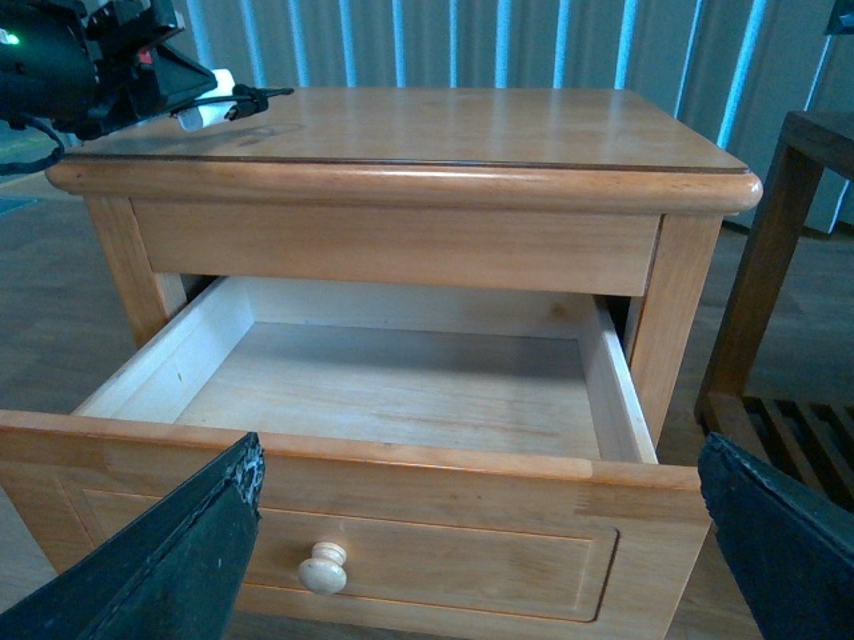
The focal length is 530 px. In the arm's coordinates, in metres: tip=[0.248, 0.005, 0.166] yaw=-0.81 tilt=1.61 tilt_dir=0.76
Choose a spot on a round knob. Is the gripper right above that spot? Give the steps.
Round knob: at (323, 567)
Going straight down, the gripper lands: below the picture
Gap right in the picture ≈ -0.065 m
Gap up in the picture ≈ 0.100 m
Picture right, in the arm's axes = (cos(yaw), sin(yaw)) = (cos(-0.81), sin(-0.81)) = (0.689, -0.724)
Picture up, in the arm's axes = (-sin(yaw), cos(yaw)) = (0.724, 0.689)
Move = gap right * picture right + gap up * picture up = -0.065 * (0.689, -0.724) + 0.100 * (0.724, 0.689) = (0.028, 0.116) m
Goal = tip + move = (0.248, 0.005) + (0.028, 0.116) = (0.276, 0.121) m
Length of the move = sqrt(0.028^2 + 0.116^2) = 0.119 m
Lined up (within 0.02 m)? 0.119 >= 0.02, so no
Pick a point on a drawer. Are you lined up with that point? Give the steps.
Drawer: at (399, 388)
Going straight down, the gripper lands: below the picture
Gap right in the picture ≈ -0.040 m
Gap up in the picture ≈ 0.305 m
Picture right, in the arm's axes = (cos(yaw), sin(yaw)) = (cos(-0.81), sin(-0.81)) = (0.689, -0.724)
Picture up, in the arm's axes = (-sin(yaw), cos(yaw)) = (0.724, 0.689)
Move = gap right * picture right + gap up * picture up = -0.040 * (0.689, -0.724) + 0.305 * (0.724, 0.689) = (0.193, 0.239) m
Goal = tip + move = (0.248, 0.005) + (0.193, 0.239) = (0.441, 0.244) m
Length of the move = sqrt(0.193^2 + 0.239^2) = 0.307 m
Lined up (within 0.02 m)? 0.307 >= 0.02, so no
